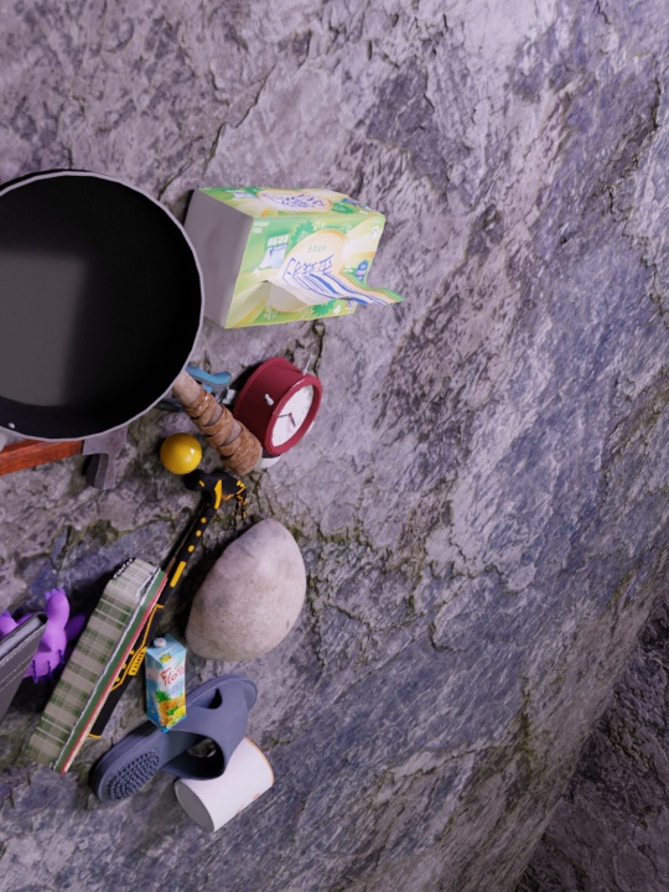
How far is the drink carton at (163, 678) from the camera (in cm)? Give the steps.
Opposite edges: (165, 636), (165, 732)
True size ≈ 10.8 cm
Size in pixels = 732 - 636 = 96 px
Focal length ≈ 1140 px
Depth = focal length * true size / size in pixels = 1140 * 10.8 / 96 = 128.2 cm
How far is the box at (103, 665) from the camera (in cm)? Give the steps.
Opposite edges: (147, 561), (44, 765)
True size ≈ 22.6 cm
Size in pixels = sqrt((147 - 44)^2 + (765 - 561)^2) = 229 px
Depth = focal length * true size / size in pixels = 1140 * 22.6 / 229 = 112.5 cm
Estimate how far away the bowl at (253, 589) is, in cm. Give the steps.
Opposite edges: (285, 527), (203, 657)
True size ≈ 17.4 cm
Size in pixels = sqrt((285 - 203)^2 + (657 - 527)^2) = 154 px
Depth = focal length * true size / size in pixels = 1140 * 17.4 / 154 = 128.8 cm
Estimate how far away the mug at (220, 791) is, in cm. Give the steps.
Opposite edges: (185, 811), (268, 760)
True size ≈ 12.8 cm
Size in pixels = sqrt((268 - 185)^2 + (811 - 760)^2) = 97 px
Depth = focal length * true size / size in pixels = 1140 * 12.8 / 97 = 150.4 cm
